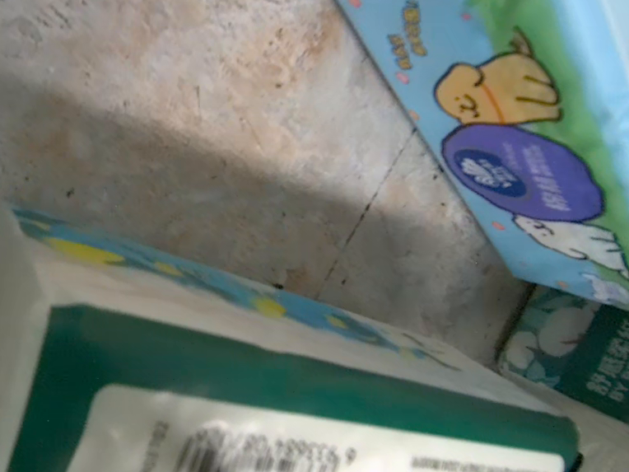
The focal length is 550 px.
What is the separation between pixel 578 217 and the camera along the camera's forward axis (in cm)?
17.2

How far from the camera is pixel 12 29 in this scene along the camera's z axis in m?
0.10

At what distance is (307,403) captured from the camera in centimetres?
9.8

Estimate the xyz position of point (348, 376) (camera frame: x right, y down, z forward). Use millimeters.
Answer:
(5, 24, 107)

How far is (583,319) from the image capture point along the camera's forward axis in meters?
0.23

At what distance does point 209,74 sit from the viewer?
0.13m

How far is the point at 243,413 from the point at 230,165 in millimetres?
69

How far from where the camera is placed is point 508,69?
13.7 centimetres

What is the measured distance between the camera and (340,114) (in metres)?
0.16

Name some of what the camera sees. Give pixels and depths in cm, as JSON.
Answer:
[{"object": "green pack", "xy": [219, 447], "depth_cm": 8.9}]

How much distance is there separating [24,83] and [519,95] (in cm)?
10.7

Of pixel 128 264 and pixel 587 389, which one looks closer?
pixel 128 264

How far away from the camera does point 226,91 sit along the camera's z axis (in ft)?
0.45

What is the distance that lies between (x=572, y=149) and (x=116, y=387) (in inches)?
4.64

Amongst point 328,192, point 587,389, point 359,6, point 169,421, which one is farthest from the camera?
point 587,389

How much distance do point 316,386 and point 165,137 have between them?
6.4 centimetres

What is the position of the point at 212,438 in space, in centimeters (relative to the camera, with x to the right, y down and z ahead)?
(-1.7, 3.1, 8.7)

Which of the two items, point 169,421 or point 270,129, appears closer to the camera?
point 169,421
